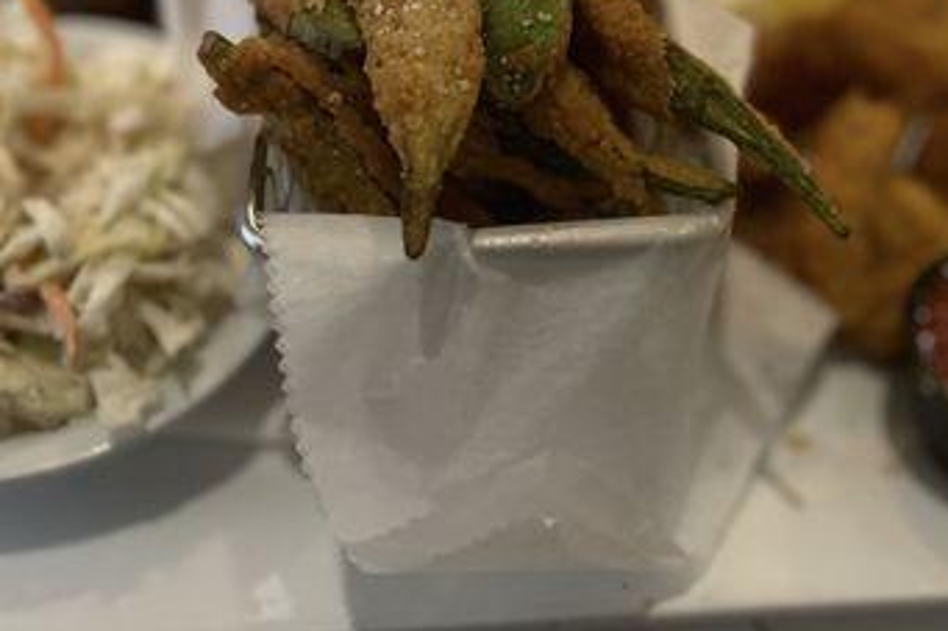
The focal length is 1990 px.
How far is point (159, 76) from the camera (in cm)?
45.5
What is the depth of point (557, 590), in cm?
39.8
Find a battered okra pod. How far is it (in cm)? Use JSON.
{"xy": [410, 12], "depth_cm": 35.7}
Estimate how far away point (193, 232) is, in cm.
42.2
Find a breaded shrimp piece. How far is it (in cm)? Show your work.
Position in the image: (874, 226)
Endpoints: (854, 95), (868, 354)
Span in pixels = √((868 − 854)² + (354 − 95)²) = 259 px
Real span ≈ 6.1 cm
Depth = focal length × real span ÷ span in pixels = 1990 × 6.1 ÷ 259 = 46.9 cm
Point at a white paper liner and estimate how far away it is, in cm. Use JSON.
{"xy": [524, 326], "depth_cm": 36.3}
